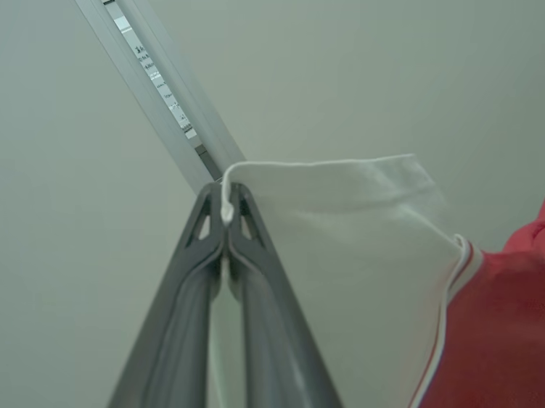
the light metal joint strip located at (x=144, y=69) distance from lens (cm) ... 43.7
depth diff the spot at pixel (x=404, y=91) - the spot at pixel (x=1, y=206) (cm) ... 22.3
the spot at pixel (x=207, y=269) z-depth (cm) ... 7.7
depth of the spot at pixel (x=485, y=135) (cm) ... 62.3
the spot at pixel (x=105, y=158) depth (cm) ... 40.3
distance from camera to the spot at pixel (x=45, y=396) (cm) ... 35.1
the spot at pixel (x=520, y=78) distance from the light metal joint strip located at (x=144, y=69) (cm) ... 64.7
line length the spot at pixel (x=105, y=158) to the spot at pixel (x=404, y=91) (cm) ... 45.7
